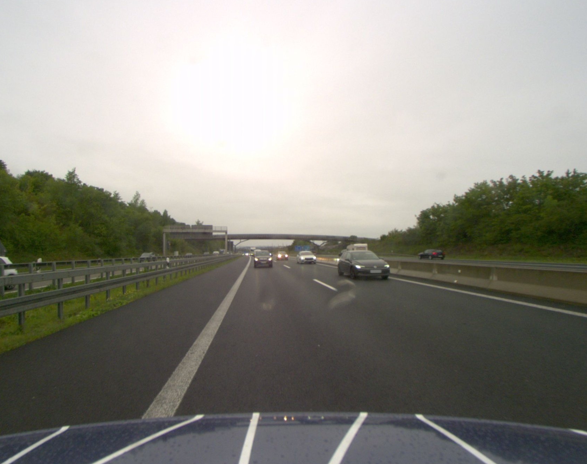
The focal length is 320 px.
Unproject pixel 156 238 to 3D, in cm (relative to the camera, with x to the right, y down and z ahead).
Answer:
(-3309, 152, 7201)

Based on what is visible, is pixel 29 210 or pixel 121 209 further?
pixel 121 209

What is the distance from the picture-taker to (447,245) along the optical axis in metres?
56.9

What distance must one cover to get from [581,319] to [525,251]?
3789cm

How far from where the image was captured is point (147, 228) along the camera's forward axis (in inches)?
2766

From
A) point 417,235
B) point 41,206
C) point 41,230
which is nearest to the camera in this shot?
point 41,230

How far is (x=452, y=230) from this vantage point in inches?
2219

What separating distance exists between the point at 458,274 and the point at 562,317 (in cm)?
554

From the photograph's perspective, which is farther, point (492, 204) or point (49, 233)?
point (492, 204)

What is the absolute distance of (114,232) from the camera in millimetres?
52992

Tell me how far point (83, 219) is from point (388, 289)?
57.6 metres

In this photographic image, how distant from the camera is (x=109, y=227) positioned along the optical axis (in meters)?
51.7

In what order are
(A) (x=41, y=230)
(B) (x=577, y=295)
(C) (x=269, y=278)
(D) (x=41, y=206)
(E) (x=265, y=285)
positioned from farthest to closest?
1. (D) (x=41, y=206)
2. (A) (x=41, y=230)
3. (C) (x=269, y=278)
4. (E) (x=265, y=285)
5. (B) (x=577, y=295)

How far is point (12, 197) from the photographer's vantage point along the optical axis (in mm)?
30342

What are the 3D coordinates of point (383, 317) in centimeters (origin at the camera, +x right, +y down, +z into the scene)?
(207, 207, 781)

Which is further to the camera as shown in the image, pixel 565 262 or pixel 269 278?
pixel 565 262

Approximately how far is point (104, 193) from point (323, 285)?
2109 inches

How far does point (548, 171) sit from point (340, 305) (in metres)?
44.4

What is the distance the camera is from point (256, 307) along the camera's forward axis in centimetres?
920

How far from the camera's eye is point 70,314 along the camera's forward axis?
8.83 m

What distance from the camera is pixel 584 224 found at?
116 ft

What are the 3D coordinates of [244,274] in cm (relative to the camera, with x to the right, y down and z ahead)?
(-364, 303, 2196)

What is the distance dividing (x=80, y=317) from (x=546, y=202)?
46.1 m
